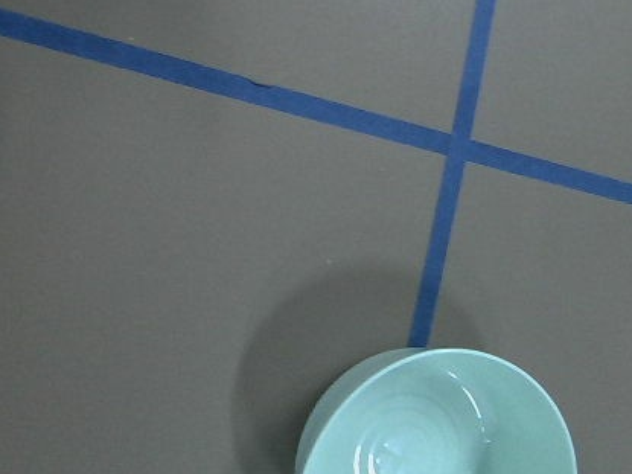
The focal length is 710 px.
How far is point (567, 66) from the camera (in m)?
0.341
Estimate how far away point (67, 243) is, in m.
0.276
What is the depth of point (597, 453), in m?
0.348
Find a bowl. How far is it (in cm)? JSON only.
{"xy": [425, 436], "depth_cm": 31.6}
